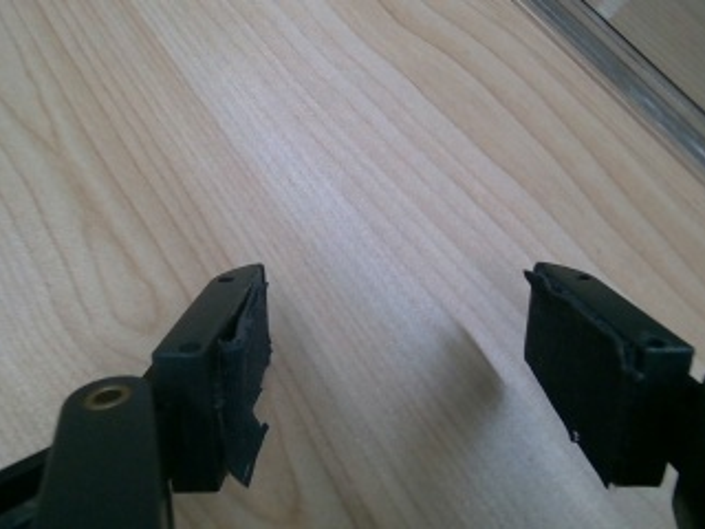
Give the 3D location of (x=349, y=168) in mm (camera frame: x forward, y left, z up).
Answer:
(130, 1, 26)

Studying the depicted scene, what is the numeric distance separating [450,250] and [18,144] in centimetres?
11.1

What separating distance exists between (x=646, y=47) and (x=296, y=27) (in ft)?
0.406

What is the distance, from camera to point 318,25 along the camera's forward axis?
5.86 inches

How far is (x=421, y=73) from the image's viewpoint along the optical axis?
148 millimetres

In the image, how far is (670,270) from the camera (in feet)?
0.438

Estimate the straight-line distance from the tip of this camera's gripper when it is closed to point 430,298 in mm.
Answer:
11

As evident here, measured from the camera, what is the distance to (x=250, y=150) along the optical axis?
127 millimetres

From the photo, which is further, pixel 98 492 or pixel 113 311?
pixel 113 311

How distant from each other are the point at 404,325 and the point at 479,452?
3.3 centimetres

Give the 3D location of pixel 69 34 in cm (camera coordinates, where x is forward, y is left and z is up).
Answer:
(13.3, 7.9, 6.4)

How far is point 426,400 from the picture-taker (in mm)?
109

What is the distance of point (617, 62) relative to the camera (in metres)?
0.162

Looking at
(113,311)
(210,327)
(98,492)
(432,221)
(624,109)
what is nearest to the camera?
(98,492)

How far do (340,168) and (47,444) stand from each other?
3.57 inches

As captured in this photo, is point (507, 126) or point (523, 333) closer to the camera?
point (523, 333)

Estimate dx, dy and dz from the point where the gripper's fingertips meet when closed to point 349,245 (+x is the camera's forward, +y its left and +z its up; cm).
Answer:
(0.9, 1.1, 1.1)

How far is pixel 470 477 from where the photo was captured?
0.341 ft

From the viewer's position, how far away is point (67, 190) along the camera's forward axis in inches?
4.54

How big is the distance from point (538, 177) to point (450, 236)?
1.41 inches

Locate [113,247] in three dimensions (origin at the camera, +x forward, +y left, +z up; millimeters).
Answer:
(111, 55, 4)

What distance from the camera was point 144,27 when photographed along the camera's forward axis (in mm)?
138

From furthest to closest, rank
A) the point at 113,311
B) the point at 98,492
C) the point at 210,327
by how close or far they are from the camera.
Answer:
the point at 113,311 → the point at 210,327 → the point at 98,492

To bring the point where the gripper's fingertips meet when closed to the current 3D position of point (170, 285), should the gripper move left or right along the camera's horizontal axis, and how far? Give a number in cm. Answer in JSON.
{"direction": "left", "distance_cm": 5.2}

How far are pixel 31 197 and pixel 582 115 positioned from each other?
0.516 ft

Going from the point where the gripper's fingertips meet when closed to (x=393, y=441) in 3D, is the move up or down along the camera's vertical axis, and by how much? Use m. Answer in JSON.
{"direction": "down", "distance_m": 0.032}
